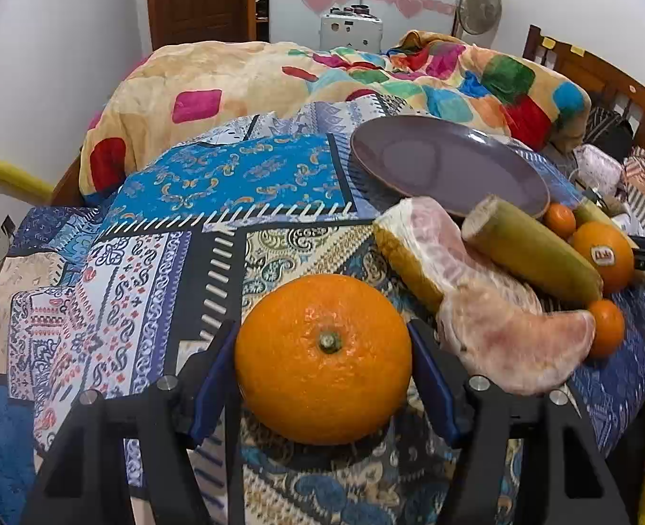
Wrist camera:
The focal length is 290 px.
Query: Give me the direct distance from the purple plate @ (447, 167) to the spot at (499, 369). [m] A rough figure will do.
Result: 0.20 metres
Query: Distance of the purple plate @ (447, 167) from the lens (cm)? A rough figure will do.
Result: 25 centimetres
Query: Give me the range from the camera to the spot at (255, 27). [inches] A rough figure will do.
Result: 55 inches
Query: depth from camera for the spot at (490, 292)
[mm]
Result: 120 millimetres
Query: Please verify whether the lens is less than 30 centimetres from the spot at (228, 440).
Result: yes
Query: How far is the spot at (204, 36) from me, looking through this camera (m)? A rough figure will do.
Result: 1.75 metres
